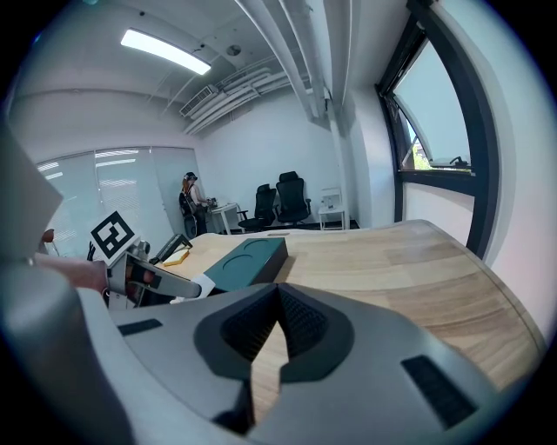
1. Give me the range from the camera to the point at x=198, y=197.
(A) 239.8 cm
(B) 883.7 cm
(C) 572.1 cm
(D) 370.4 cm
(A)
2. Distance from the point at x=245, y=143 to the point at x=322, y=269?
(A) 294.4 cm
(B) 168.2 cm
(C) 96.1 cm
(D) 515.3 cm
(A)
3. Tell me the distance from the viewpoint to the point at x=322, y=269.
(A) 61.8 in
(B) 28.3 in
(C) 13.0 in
(C)
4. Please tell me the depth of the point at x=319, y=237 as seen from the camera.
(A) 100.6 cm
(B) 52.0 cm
(B)
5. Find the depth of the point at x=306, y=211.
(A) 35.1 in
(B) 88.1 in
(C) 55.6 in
(B)
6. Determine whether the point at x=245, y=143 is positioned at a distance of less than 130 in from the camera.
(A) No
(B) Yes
(B)
